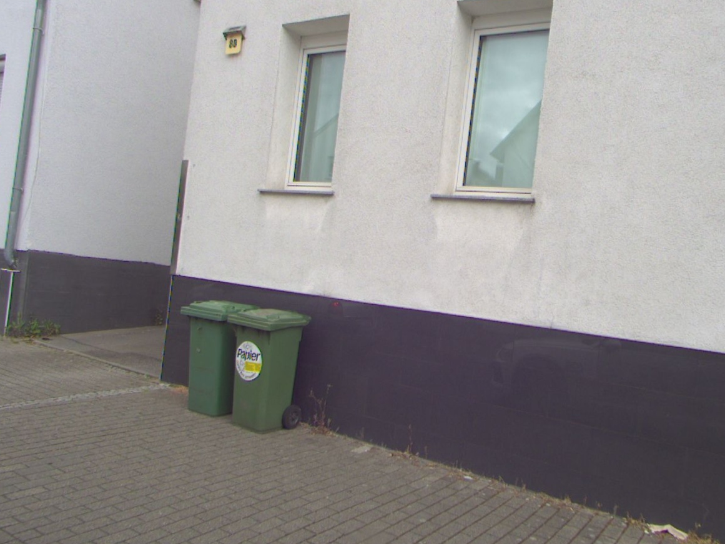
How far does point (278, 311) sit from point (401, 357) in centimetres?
131

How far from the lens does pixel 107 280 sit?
29.9ft

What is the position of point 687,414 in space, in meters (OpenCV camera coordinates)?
(2.00, 0.84, 3.59)

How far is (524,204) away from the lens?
432cm

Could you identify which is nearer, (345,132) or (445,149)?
(445,149)

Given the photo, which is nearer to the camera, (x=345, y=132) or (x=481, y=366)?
(x=481, y=366)

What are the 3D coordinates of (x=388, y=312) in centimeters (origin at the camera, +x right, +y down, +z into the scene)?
(22, 31, 491)

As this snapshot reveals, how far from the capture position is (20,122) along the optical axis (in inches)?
336

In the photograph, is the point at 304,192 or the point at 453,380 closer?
the point at 453,380

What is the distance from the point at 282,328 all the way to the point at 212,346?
2.45 feet

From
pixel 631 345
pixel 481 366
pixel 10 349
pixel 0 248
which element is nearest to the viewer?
pixel 631 345

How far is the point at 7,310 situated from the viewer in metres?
8.15

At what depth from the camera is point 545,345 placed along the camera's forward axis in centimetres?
413

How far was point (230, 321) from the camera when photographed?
16.8 ft

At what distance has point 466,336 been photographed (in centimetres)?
448

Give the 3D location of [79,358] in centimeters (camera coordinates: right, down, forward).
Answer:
(-322, 96, 742)

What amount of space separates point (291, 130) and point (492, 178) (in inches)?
84.9

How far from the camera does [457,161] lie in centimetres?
493

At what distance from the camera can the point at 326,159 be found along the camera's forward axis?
576 centimetres

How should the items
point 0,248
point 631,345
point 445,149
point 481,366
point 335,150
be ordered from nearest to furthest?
point 631,345
point 481,366
point 445,149
point 335,150
point 0,248

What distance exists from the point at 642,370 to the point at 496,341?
1022 mm

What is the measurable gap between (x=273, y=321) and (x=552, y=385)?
88.7 inches

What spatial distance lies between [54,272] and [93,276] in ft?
1.80
